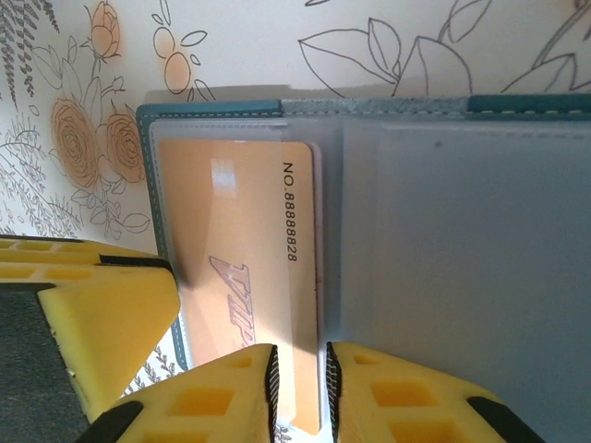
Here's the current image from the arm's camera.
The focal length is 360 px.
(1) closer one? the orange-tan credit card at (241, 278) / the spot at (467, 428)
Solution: spot at (467, 428)
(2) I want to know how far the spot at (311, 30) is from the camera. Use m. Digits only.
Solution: 0.081
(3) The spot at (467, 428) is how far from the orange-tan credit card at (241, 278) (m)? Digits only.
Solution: 0.065
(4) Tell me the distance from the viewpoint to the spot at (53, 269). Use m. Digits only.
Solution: 0.092
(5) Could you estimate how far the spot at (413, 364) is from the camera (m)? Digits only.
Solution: 0.075
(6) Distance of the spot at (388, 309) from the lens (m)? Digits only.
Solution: 0.077
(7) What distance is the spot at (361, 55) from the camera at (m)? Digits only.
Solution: 0.076
